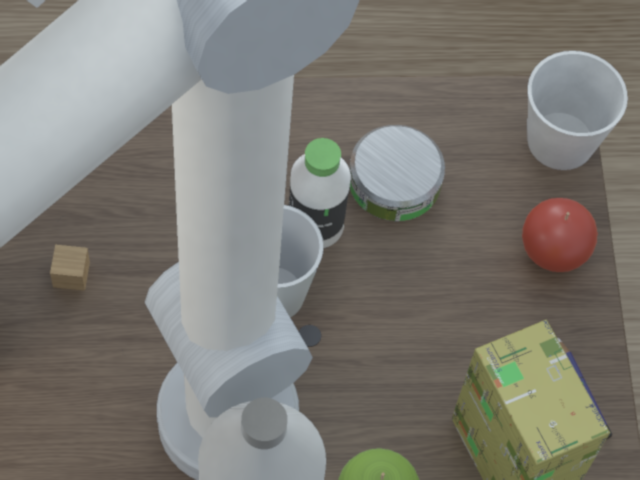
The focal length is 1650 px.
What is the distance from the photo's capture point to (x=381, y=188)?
146.5cm

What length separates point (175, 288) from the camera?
1200mm

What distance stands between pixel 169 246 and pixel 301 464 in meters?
0.407

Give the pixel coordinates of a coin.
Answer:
[310,335]

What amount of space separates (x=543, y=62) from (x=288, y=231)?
11.04 inches

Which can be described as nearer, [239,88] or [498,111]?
[239,88]

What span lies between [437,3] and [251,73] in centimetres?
185.8

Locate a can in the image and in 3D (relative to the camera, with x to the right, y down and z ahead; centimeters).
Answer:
(396,172), at (6.8, -6.0, 147.3)

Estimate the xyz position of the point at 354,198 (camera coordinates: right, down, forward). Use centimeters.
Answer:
(3.1, -3.8, 149.3)

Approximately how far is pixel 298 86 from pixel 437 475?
39.8cm

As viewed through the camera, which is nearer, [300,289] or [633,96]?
[300,289]

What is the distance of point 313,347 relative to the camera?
143.0 cm

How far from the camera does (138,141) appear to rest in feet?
4.971

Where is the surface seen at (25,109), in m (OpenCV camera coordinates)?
(-0.142, -0.063, 0.796)

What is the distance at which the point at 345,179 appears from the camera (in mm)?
1400

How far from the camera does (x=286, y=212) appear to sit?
4.555 feet

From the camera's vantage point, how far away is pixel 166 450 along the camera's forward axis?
137.1 centimetres

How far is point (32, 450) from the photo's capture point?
1375mm
